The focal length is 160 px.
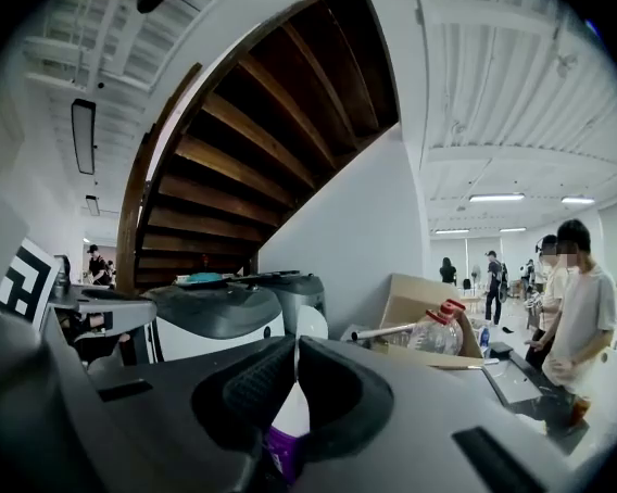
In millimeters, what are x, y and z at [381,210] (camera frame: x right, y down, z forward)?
(634, -318, 1353)

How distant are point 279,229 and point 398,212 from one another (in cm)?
117.5

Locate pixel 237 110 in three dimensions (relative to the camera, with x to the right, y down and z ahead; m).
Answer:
(-0.388, -0.776, 0.735)

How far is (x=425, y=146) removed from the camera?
137.3 centimetres

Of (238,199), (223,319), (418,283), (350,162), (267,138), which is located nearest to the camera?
(223,319)

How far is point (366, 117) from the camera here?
115.7cm

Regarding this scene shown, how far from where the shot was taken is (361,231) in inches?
55.52

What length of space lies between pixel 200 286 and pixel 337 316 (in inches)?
48.10

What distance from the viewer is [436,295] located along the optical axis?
998mm

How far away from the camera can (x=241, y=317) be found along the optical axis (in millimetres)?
456

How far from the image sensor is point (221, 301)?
17.96 inches

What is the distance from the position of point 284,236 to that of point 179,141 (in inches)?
49.61

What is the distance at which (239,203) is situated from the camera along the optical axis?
1.28 m

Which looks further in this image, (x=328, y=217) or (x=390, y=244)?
(x=328, y=217)

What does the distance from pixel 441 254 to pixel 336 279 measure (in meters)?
4.91

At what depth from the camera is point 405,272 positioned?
1.24 metres

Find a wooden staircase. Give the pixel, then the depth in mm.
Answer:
(250, 116), 834 mm

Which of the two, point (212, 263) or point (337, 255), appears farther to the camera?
point (212, 263)
